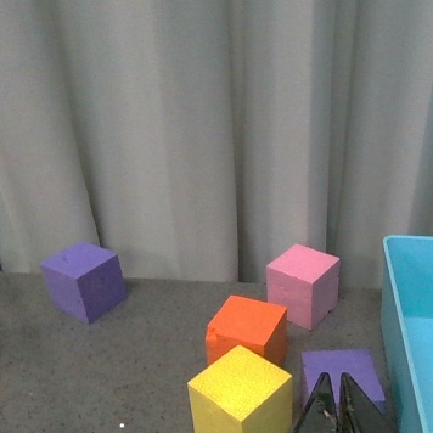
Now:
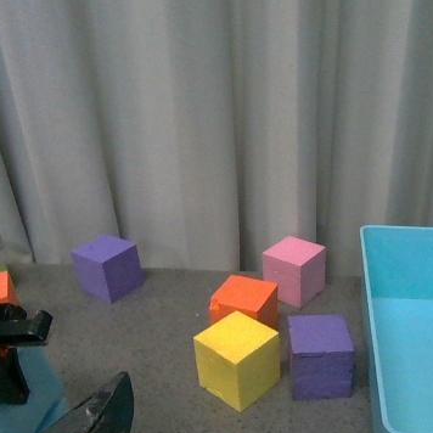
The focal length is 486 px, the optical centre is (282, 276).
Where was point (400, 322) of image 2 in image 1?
[428, 348]
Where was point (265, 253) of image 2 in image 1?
[270, 266]
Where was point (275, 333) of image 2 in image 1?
[288, 377]
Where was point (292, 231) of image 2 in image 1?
[300, 239]
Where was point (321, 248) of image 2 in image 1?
[335, 260]
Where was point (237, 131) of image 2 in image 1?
[236, 122]
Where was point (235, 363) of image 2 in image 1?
[240, 419]
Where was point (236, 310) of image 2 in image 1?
[239, 344]
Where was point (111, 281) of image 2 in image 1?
[88, 298]
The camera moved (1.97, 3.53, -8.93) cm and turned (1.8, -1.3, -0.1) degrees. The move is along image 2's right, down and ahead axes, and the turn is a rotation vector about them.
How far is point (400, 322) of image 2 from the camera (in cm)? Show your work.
Match in image 1: (428, 348)
Lens distortion: small
Corrected for the turn = (428, 348) rotated by (-1.8, 1.3, 0.1) degrees = (441, 365)
Disparity in y = 365 - 322 = 43 px
Pixels from centre = 365 - 276 = 89 px
Depth = (focal length × move down - pixels from centre × move ahead) / disparity = (486 × 3.53 - 89 × (-8.93)) / 43 = (1715.58 - (-794.77)) / 43 = 2510.35 / 43 = 58.4 cm
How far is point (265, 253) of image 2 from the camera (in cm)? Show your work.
Match in image 1: (270, 266)
Lens distortion: small
Corrected for the turn = (270, 266) rotated by (-1.8, 1.3, 0.1) degrees = (281, 281)
Disparity in y = 281 - 253 = 28 px
Pixels from centre = 281 - 276 = 5 px
Depth = (focal length × move down - pixels from centre × move ahead) / disparity = (486 × 3.53 - 5 × (-8.93)) / 28 = (1715.58 - (-44.65)) / 28 = 1760.23 / 28 = 62.9 cm
